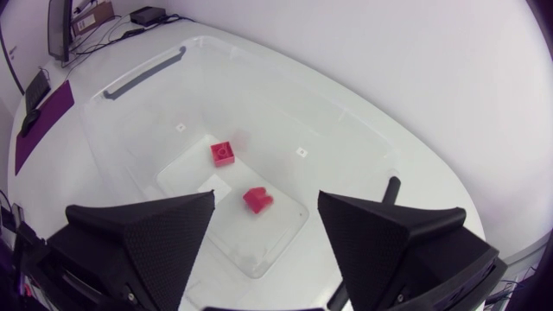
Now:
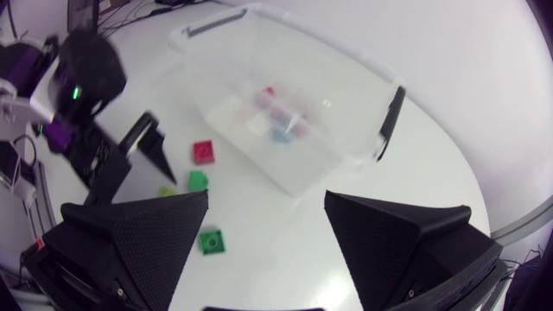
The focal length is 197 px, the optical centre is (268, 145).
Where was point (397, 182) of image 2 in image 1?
hidden
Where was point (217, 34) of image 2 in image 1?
[151, 86]
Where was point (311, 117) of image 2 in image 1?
[279, 176]
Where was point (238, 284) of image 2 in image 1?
out of view
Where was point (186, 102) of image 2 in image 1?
[140, 156]
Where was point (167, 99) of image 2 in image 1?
[122, 151]
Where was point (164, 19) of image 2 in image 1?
[137, 41]
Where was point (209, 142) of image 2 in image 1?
hidden
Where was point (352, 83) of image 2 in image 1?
[325, 147]
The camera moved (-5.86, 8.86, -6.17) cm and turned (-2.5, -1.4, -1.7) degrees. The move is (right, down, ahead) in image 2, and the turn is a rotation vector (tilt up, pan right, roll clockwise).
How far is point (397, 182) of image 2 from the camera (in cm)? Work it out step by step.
Same point in image 1: hidden, so can't triangulate
Estimated depth ≈ 32.9 cm
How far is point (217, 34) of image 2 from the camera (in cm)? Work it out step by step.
Same point in image 1: (151, 86)
Lens distortion: too large to triangulate
Estimated depth ≈ 27.1 cm
